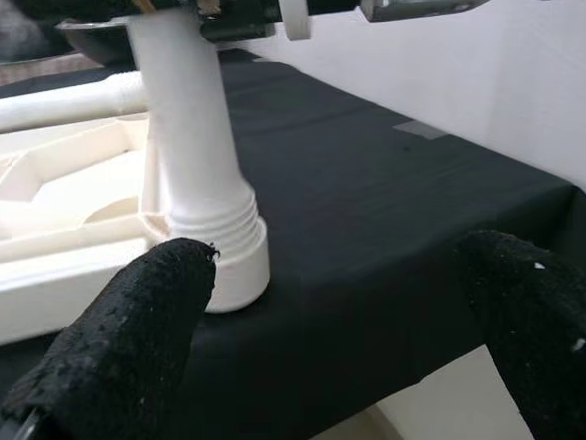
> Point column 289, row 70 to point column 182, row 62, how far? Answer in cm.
about 61.7 cm
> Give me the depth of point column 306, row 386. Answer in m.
about 0.256 m
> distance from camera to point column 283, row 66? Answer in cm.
about 78.9 cm
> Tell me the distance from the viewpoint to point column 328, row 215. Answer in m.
about 0.312 m
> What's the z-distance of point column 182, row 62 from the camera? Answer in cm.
about 18.4 cm
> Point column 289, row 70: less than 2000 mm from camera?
yes
